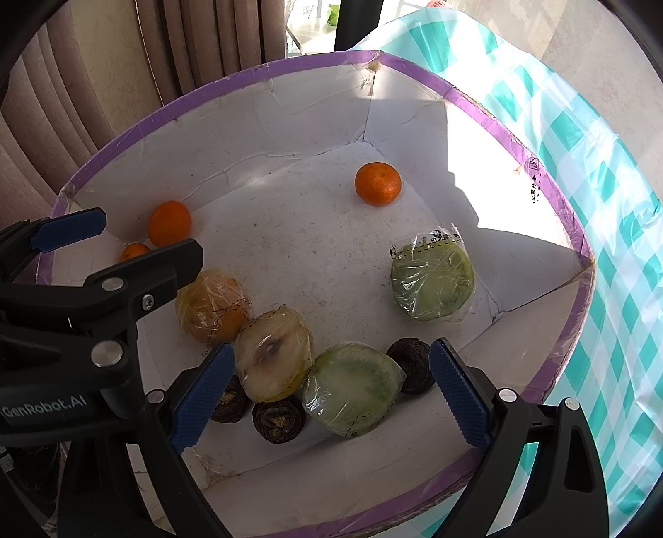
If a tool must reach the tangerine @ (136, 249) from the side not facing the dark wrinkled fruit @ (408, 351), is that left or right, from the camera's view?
left
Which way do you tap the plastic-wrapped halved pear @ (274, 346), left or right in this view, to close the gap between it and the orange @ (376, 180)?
right
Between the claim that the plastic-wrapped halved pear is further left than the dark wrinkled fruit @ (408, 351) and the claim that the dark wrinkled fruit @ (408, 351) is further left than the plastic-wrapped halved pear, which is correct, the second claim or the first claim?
the first claim
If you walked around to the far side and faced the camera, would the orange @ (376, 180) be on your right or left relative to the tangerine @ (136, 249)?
left
